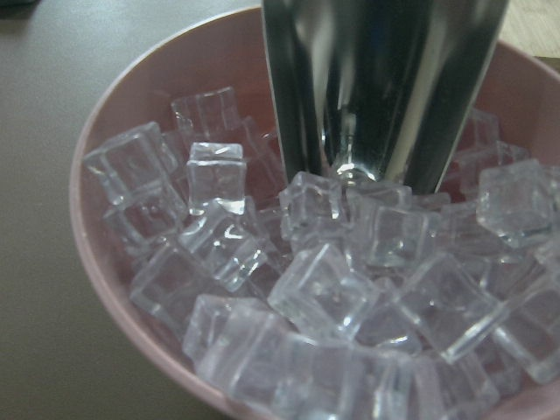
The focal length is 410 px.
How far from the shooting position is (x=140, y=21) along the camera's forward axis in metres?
0.37

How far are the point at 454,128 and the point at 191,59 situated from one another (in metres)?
0.13

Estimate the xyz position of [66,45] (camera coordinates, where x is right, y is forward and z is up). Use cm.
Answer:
(-18.4, 34.7, 14.3)

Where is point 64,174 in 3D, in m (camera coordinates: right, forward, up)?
(-0.141, 0.265, 0.025)

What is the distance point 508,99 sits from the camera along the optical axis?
0.653 feet

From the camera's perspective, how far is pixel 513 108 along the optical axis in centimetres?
19.8

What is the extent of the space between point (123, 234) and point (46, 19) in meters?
0.32

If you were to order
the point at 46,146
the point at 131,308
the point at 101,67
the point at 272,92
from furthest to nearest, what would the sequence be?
the point at 101,67 > the point at 46,146 > the point at 272,92 > the point at 131,308

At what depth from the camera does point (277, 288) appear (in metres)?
0.14

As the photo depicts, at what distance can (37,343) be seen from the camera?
0.20 metres

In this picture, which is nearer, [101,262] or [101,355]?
[101,262]

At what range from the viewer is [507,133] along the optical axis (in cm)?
20.3

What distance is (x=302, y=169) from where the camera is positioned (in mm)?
198

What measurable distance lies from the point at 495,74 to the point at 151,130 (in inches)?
6.58

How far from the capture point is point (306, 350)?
0.383 feet

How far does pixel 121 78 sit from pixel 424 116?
0.14 m

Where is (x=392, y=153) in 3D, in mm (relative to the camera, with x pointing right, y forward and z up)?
(54, 195, 28)

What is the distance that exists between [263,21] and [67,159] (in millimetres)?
179

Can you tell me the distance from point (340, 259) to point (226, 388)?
58mm

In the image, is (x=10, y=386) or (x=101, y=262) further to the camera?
(x=10, y=386)

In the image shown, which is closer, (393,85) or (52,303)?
(393,85)

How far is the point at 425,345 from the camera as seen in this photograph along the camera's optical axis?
13.4cm

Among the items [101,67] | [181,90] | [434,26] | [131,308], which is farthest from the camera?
[101,67]
